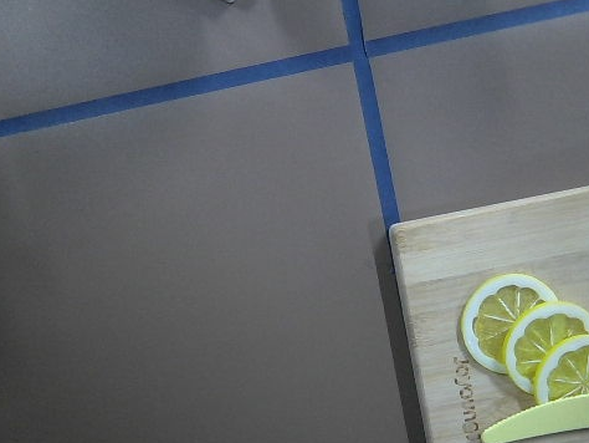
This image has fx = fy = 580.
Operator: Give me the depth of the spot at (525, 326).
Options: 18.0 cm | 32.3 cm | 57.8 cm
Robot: 32.3 cm
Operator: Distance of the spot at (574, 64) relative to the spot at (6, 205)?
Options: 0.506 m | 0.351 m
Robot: 0.351 m
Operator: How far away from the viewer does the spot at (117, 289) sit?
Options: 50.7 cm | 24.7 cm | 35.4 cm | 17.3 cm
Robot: 35.4 cm
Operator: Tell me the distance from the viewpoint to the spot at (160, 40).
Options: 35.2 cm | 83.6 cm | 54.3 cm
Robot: 35.2 cm
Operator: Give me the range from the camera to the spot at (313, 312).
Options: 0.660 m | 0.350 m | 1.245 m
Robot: 0.350 m
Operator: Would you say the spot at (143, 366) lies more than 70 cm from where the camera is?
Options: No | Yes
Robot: No
